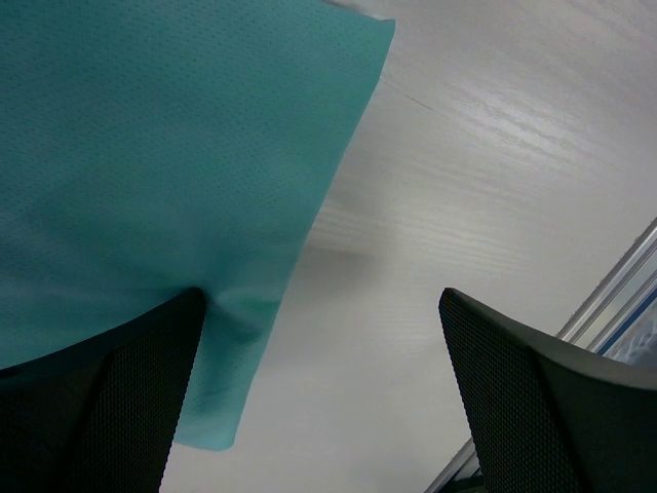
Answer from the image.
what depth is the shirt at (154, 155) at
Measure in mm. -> That's 105 mm.
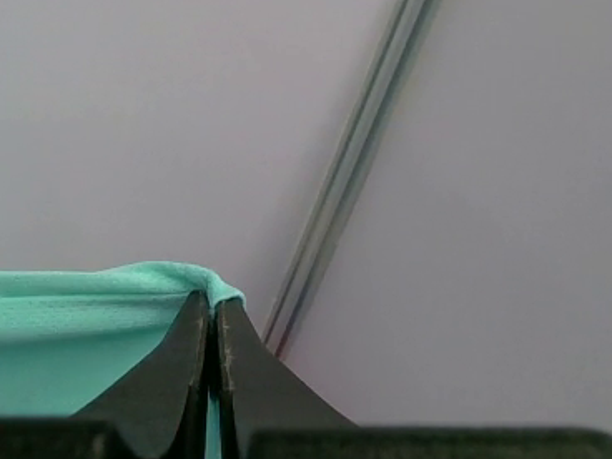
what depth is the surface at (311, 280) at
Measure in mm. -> That's 787 mm.
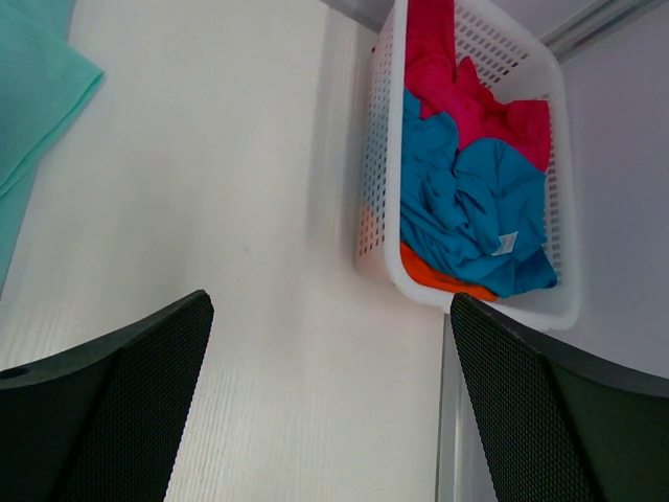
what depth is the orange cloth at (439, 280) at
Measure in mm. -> That's 376 mm.
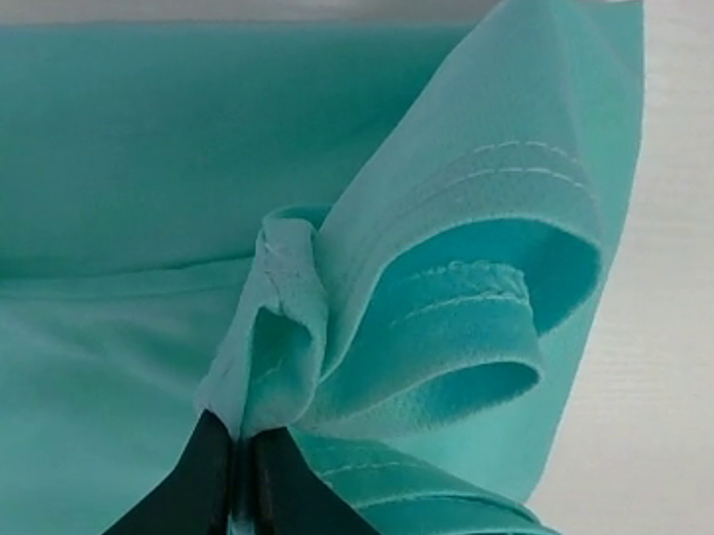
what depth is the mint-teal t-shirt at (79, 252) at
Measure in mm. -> That's 228 mm.
